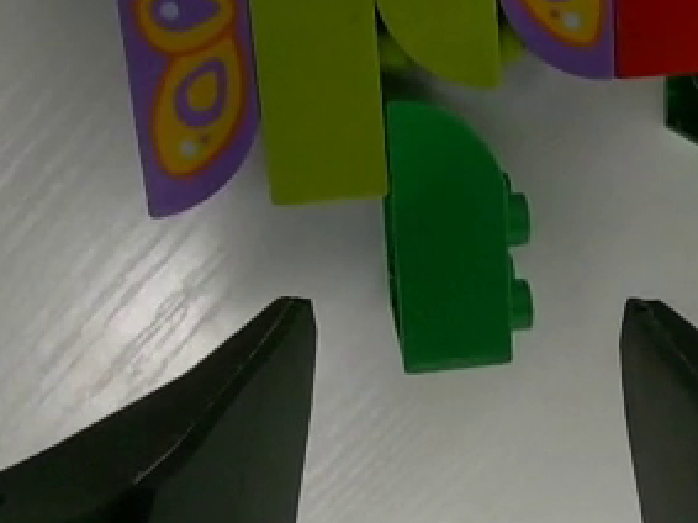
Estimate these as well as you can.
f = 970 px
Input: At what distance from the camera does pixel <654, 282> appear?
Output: 7.7 inches
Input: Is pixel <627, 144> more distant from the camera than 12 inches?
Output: no
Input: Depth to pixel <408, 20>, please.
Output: 5.9 inches
